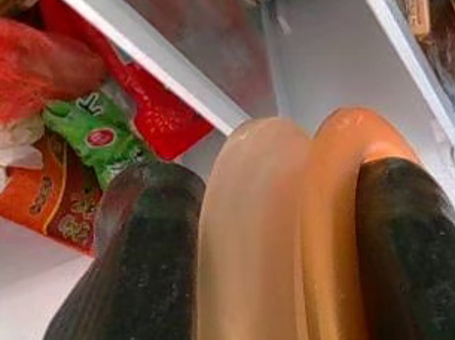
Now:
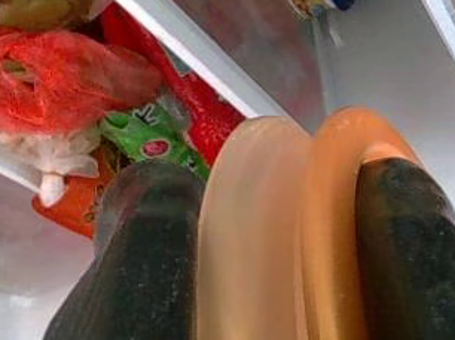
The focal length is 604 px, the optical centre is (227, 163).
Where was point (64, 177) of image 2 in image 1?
[6, 168]
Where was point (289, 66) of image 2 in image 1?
[235, 53]
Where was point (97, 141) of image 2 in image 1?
[40, 132]
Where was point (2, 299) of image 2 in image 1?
out of view
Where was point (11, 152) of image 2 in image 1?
out of view
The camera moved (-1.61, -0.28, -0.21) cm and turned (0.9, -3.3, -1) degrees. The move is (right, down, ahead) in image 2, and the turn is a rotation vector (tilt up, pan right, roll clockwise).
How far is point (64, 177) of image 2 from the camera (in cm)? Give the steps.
In image 1: (6, 168)
Lens distortion: small
With the camera's turn undone = (6, 168) rotated by (-0.9, 3.3, 1) degrees = (44, 174)
Disparity in x = 44 - 64 = -20 px
Pixels from centre = 44 - 227 = -183 px
Depth = (focal length × move right - pixels from centre × move ahead) / disparity = (604 × (-1.61) - (-183) × (-0.21)) / (-20) = (-972.44 - 38.43) / (-20) = -1010.87 / (-20) = 50.5 cm
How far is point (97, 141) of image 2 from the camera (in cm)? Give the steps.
In image 1: (40, 132)
Lens distortion: small
With the camera's turn undone = (40, 132) rotated by (-0.9, 3.3, 1) degrees = (78, 139)
Disparity in x = 78 - 97 = -19 px
Pixels from centre = 78 - 227 = -149 px
Depth = (focal length × move right - pixels from centre × move ahead) / disparity = (604 × (-1.61) - (-149) × (-0.21)) / (-19) = (-972.44 - 31.29) / (-19) = -1003.73 / (-19) = 52.8 cm
